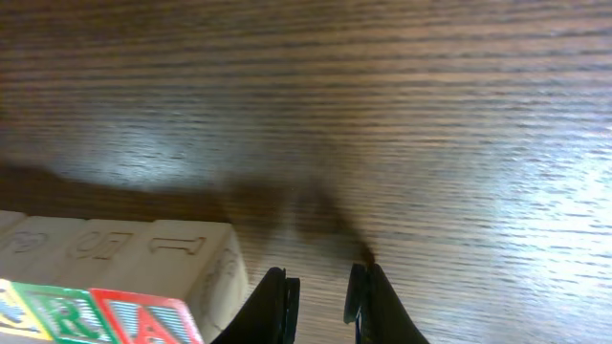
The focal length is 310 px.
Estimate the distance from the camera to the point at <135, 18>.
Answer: About 7.5cm.
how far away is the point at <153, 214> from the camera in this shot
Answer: About 10.7cm.
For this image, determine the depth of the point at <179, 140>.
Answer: About 9.0cm.
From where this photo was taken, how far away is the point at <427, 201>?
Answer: About 8.2cm.
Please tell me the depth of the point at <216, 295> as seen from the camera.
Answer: About 9.1cm.
